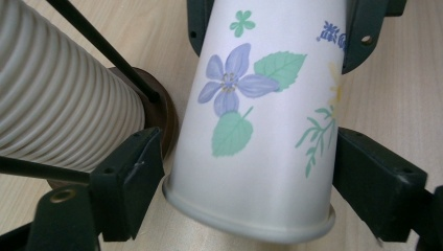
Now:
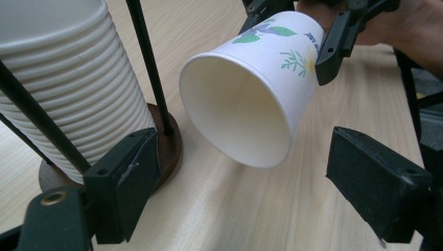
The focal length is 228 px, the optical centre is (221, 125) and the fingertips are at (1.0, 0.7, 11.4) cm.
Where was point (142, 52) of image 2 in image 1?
[78, 28]
